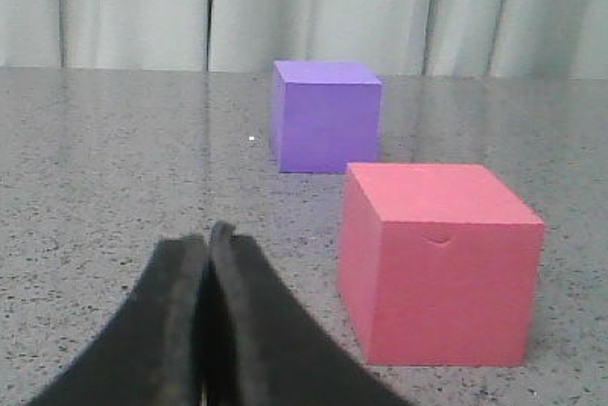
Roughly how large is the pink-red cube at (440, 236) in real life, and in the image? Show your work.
True span ≈ 8.0 cm
Opposite edges: (439, 363), (442, 164)
Apparent span = √((442 - 439)² + (363 - 164)²) = 199 px
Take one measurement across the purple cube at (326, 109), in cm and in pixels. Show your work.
True span ≈ 7.0 cm
Opposite edges: (324, 171), (328, 63)
Apparent span = √((328 - 324)² + (171 - 63)²) = 108 px
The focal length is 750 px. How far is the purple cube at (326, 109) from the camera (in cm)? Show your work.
Depth = focal length × true span / apparent span = 750 × 7.0 / 108 = 48.6 cm
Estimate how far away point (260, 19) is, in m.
0.71
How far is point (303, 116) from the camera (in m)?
0.47
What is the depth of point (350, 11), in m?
0.70
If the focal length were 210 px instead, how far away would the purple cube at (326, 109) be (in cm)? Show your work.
Depth = focal length × true span / apparent span = 210 × 7.0 / 108 = 13.6 cm
